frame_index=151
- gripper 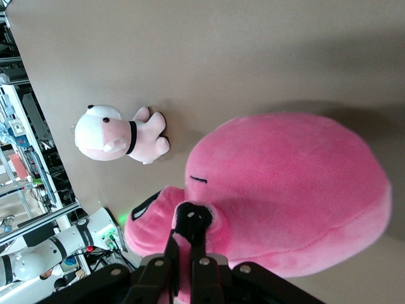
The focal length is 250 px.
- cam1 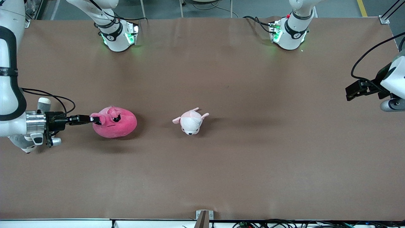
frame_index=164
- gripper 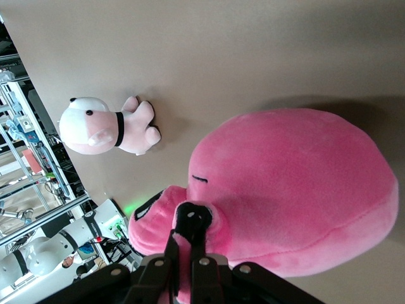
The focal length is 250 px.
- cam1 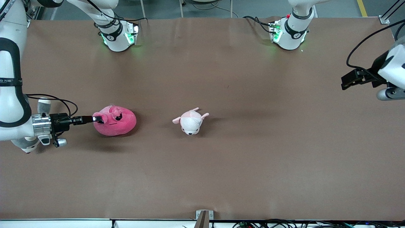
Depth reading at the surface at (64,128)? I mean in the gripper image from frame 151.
About 122.5 centimetres

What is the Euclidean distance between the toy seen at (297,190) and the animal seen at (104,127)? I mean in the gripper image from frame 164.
About 38.3 centimetres

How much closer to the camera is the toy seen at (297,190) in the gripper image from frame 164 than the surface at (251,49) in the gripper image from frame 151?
15.5 centimetres

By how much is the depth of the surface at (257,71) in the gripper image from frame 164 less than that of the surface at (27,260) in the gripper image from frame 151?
63.6 centimetres

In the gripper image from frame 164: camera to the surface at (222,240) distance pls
About 15.8 centimetres

